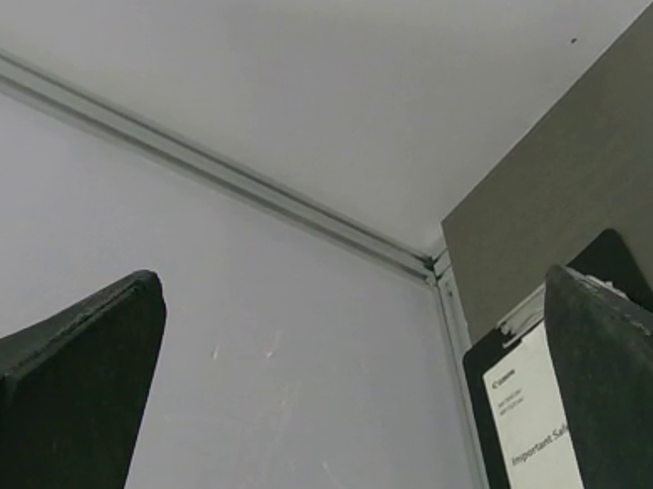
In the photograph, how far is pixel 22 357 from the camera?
9.5 cm

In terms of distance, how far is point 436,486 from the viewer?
25.77 inches

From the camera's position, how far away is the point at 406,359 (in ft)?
2.469

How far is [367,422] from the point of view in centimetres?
65.9

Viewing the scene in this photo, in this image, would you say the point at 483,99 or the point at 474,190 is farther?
the point at 474,190

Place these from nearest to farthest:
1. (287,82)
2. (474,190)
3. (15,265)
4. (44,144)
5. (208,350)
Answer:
(15,265)
(208,350)
(44,144)
(287,82)
(474,190)

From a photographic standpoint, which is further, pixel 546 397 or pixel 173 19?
pixel 173 19

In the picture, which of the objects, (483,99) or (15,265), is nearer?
(15,265)

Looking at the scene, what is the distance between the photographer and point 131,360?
131 millimetres

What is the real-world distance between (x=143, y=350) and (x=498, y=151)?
2.284ft

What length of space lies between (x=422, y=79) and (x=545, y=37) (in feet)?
0.450

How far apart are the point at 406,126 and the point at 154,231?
30.4 cm

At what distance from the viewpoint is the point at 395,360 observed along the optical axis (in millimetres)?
739

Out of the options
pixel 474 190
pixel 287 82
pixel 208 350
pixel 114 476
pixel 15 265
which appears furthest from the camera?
pixel 474 190

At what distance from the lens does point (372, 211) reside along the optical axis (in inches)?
32.89

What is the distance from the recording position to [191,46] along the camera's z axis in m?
0.674

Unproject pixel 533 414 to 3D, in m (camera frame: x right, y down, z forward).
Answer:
(0.180, 0.147, 0.575)

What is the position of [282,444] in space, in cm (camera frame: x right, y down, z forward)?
(-3.8, 17.4, 58.6)

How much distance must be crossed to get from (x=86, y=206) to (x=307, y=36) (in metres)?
0.280

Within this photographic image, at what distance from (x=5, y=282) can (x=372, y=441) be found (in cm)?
36.1

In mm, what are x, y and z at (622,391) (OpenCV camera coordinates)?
(47, 23, 104)

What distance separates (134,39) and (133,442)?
2.007ft

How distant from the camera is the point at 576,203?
638mm
